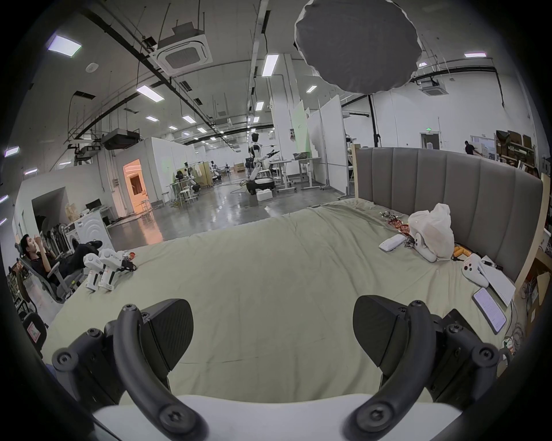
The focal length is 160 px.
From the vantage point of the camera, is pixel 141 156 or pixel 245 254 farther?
pixel 141 156

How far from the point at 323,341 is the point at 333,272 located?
230mm

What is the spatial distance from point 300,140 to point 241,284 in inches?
158.74

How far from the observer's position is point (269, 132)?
659.6 cm

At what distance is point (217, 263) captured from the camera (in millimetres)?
618

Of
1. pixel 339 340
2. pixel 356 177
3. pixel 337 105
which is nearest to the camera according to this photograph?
pixel 339 340

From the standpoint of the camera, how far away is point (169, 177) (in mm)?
5979

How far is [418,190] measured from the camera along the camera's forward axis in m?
0.57

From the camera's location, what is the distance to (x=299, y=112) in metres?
3.39

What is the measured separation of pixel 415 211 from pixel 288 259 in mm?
666

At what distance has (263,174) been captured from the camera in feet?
15.10

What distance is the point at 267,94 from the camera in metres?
5.34

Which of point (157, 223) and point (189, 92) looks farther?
point (189, 92)

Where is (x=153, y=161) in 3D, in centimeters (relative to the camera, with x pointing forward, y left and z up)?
(511.4, 497.7, 242.4)

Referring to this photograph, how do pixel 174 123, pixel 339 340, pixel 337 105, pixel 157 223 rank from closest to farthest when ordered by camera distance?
pixel 339 340 < pixel 337 105 < pixel 157 223 < pixel 174 123

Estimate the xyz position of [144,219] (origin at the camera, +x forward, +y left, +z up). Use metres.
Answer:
(4.229, 4.320, 0.058)

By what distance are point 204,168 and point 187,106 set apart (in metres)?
2.98

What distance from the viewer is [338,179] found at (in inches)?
113.93

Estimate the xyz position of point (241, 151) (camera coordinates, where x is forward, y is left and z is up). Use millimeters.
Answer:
(6654, 1518, 3037)

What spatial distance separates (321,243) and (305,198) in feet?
8.29

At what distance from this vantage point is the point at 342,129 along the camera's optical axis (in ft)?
7.30

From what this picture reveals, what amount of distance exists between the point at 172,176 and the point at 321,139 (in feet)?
20.83

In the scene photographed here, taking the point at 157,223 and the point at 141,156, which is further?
the point at 141,156
